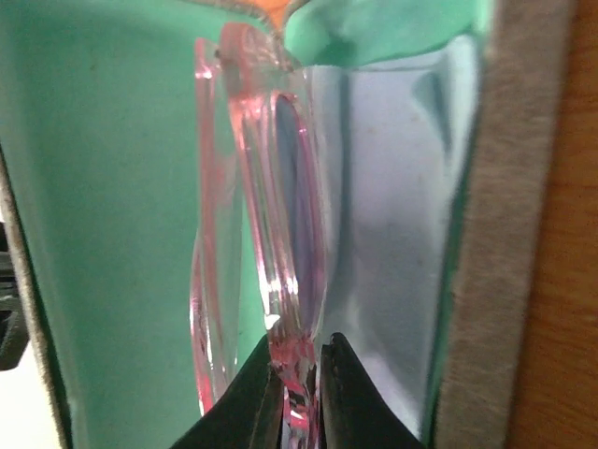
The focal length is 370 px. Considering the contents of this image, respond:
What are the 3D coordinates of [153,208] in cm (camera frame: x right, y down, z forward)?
(-4.0, -0.4, 10.1)

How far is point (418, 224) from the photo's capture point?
0.08m

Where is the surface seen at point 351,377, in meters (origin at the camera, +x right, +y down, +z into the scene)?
(0.010, 0.029, 0.069)

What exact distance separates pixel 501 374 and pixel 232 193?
0.267 feet

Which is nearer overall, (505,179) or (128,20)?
(505,179)

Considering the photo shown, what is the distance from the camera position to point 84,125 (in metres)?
0.09

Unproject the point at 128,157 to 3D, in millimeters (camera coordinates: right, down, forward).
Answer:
(-44, -17, 95)

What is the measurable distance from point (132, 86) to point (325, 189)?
0.184ft

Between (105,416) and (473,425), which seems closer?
(473,425)

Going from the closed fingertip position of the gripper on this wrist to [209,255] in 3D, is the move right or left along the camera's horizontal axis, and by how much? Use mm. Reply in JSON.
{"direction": "left", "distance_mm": 29}

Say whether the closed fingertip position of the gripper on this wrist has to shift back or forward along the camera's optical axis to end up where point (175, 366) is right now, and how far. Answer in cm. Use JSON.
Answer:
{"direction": "forward", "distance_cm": 1.7}

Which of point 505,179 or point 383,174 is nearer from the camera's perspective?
point 505,179

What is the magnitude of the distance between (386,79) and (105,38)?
6.6cm

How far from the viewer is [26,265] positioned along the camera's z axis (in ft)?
0.26

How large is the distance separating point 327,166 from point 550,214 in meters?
0.05

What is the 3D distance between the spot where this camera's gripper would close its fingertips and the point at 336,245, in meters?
0.03

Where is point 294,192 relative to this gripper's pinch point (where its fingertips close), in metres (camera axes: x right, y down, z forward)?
(-0.002, -0.041, 0.000)

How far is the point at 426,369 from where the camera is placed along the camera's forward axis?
0.274ft

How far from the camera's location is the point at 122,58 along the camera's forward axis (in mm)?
89

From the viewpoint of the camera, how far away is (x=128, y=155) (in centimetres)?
9.5

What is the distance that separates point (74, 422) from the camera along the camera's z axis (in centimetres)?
9.0

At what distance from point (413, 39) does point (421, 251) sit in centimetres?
4.4

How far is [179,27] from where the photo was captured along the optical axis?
94 millimetres

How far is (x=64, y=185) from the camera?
0.09m

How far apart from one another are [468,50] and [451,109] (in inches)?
0.40
